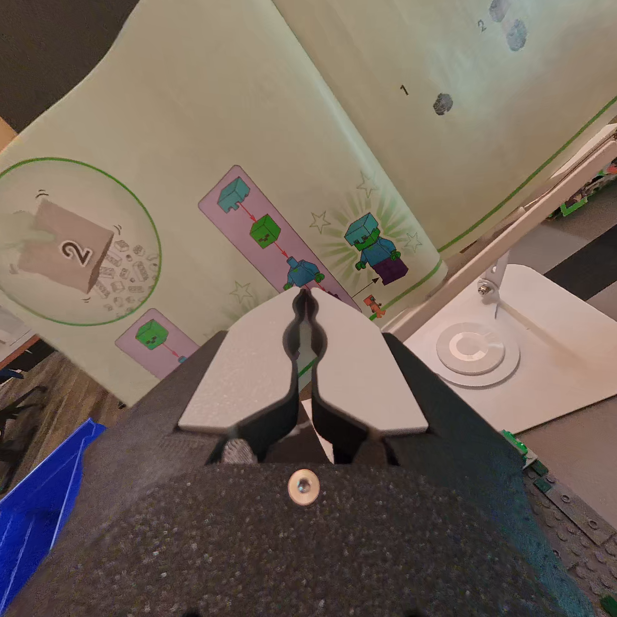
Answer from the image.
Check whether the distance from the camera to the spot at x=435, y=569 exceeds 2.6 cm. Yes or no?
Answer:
Yes
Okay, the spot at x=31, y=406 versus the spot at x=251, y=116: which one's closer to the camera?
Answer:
The spot at x=251, y=116
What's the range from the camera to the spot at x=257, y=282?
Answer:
About 13 cm
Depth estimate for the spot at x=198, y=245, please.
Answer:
About 12 cm
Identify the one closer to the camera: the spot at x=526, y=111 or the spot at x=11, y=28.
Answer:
The spot at x=11, y=28
